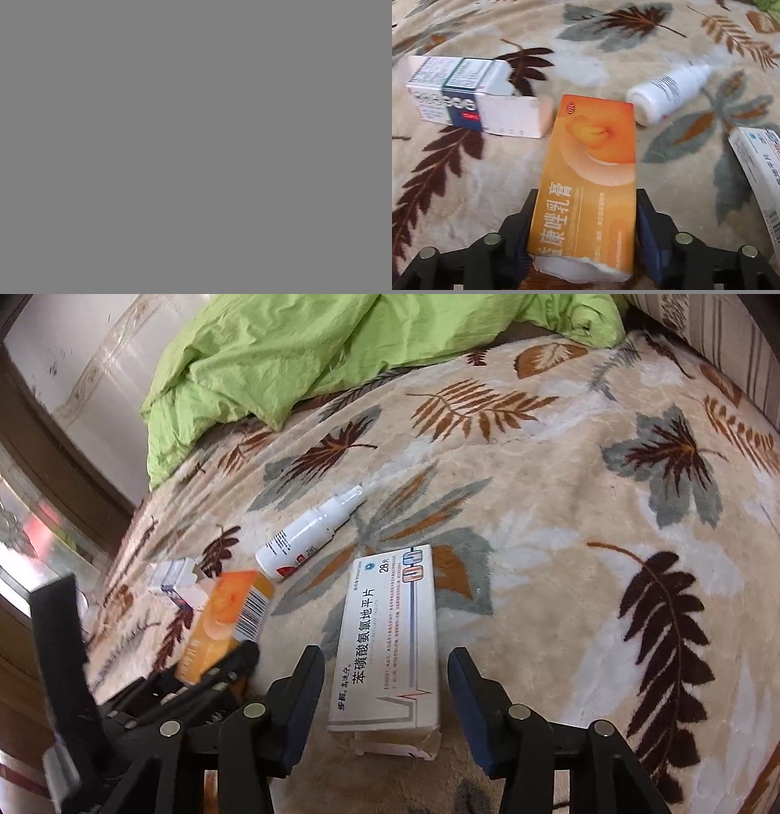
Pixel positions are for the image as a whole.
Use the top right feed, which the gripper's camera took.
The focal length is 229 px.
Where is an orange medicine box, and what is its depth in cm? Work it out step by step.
Pixel: (590, 181)
Edges: (539, 185), (636, 193)
Span in pixels = sqrt((636 - 539)^2 + (193 - 185)^2) = 97 px
Actual span ≈ 4.5 cm
Depth = focal length * actual span / span in pixels = 229 * 4.5 / 97 = 10.6 cm
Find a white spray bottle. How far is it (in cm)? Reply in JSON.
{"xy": [666, 100], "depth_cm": 14.3}
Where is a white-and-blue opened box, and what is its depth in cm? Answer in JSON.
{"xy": [470, 100], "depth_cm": 13.0}
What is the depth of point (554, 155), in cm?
11.3
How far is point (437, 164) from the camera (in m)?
0.131
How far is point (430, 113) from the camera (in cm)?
14.3
